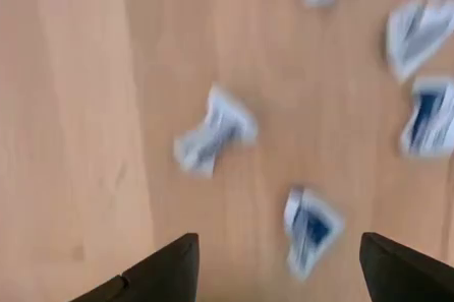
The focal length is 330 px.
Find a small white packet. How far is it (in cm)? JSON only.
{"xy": [443, 96], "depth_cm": 18.4}
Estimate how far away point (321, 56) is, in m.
0.18
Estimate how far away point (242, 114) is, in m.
0.18
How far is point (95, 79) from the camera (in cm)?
18.5
